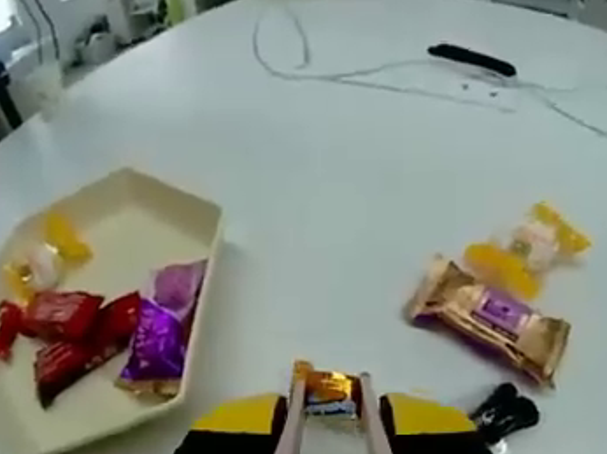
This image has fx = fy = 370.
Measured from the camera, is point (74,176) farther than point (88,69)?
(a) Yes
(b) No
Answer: b
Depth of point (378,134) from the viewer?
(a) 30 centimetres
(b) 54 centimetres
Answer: a
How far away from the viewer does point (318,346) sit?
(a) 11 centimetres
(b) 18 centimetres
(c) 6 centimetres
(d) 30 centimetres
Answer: b
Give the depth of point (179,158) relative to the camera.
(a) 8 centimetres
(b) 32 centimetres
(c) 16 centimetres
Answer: b
